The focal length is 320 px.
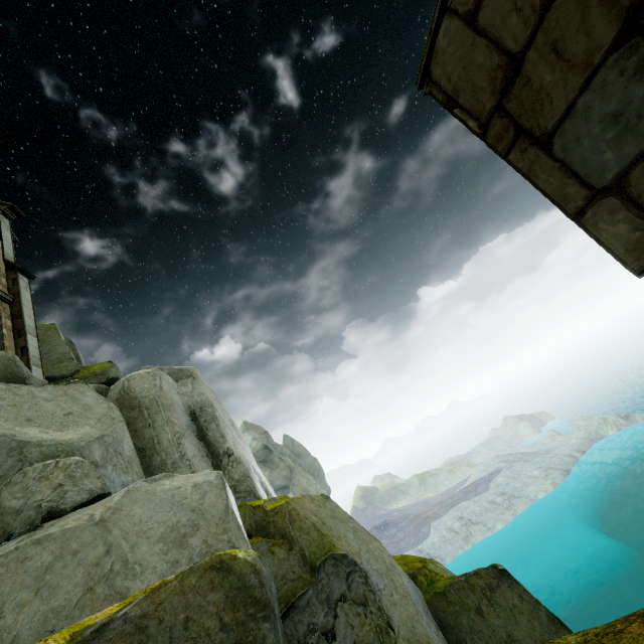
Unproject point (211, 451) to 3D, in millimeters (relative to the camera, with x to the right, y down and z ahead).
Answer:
(-4593, 5390, 13422)

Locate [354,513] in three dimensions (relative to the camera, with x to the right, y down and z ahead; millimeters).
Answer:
(7351, 43086, 72375)

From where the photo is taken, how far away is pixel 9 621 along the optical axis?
15.0 ft

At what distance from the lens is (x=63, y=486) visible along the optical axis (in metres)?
6.17

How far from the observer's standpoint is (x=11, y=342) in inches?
550

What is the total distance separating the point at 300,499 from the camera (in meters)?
10.9

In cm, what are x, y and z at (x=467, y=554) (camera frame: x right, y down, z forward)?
(1894, 3034, 4194)

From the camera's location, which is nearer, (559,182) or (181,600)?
(559,182)

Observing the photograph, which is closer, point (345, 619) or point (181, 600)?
point (181, 600)

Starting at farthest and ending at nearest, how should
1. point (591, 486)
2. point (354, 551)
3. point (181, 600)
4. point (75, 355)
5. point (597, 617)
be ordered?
point (591, 486), point (597, 617), point (75, 355), point (354, 551), point (181, 600)

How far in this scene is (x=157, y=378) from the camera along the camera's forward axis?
1274 centimetres

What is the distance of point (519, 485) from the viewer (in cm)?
4906

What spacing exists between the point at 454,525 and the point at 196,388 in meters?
47.4

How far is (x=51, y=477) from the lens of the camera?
6270mm

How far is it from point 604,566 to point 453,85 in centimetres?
4733

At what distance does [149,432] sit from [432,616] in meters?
11.0

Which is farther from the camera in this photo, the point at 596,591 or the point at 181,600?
the point at 596,591

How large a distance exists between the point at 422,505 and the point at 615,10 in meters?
75.3

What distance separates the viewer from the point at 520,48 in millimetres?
1698

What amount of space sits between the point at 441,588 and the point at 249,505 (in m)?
7.13

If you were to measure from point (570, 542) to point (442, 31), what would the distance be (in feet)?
160

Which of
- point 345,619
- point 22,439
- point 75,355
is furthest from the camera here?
point 75,355

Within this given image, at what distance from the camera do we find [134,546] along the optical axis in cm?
535
